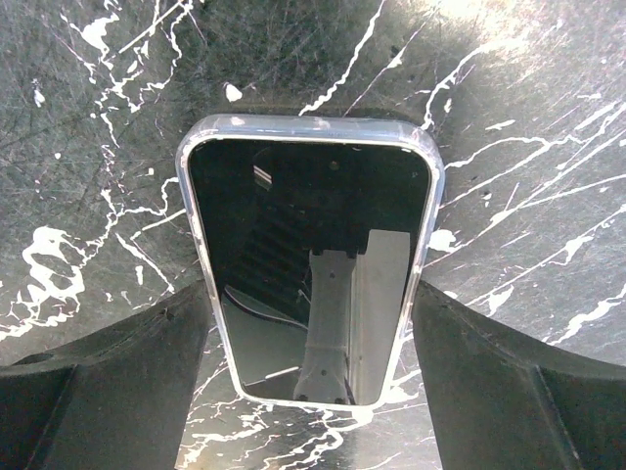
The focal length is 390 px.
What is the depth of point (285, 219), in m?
0.123
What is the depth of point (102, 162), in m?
0.122
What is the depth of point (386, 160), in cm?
10.5
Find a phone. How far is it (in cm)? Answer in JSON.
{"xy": [311, 211], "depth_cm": 12.0}
